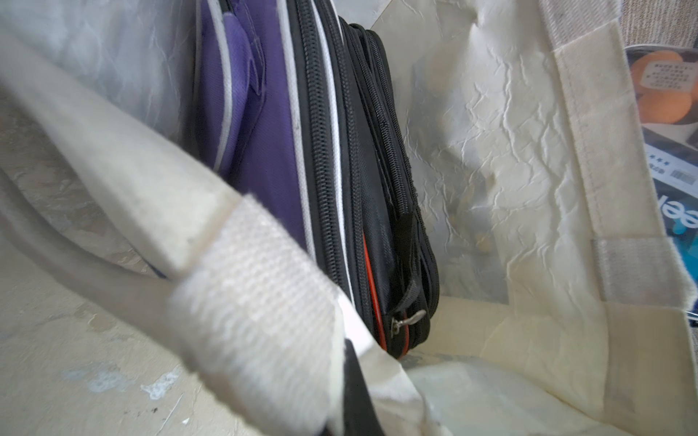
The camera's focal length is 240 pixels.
What's the range from the camera to the spot at (336, 160) in cm?
=> Looks like 11.6 centimeters.
If you measured from the camera, how much farther would the spot at (240, 152) be than the spot at (293, 123) in cm?
=> By about 2.1 centimeters.
Of the spot at (242, 201) and the spot at (561, 194), which is a longer way from the camera?
=> The spot at (561, 194).
What is the depth value of the spot at (405, 39) in cm?
=> Its depth is about 23.5 centimeters.
what depth is the spot at (100, 417) at
Measure in cm.
=> The camera is 16.5 centimeters from the spot at (100, 417).
